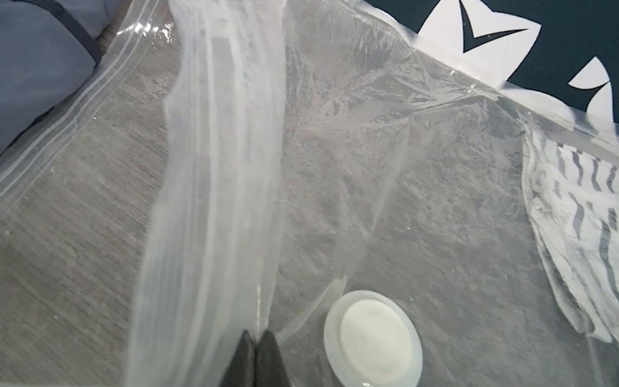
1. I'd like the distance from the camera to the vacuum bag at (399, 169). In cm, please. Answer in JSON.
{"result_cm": 29.8}
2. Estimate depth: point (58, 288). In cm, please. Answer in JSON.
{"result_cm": 17.2}
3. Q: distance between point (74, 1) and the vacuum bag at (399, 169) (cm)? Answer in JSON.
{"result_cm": 31.9}
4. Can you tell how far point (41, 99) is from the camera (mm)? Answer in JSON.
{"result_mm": 211}
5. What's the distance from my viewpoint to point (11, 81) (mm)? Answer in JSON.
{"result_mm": 208}
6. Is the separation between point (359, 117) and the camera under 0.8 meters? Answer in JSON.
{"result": true}
